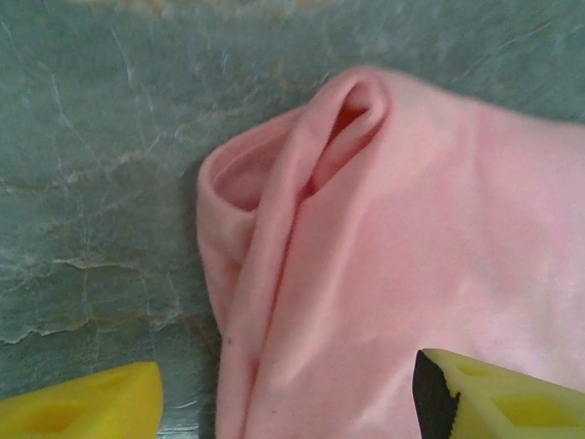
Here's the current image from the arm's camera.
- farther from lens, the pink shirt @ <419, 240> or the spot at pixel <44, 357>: pink shirt @ <419, 240>
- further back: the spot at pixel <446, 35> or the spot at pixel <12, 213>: spot at pixel <446, 35>
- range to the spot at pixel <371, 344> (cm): 14
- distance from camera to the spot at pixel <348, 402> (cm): 14
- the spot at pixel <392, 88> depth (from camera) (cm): 13
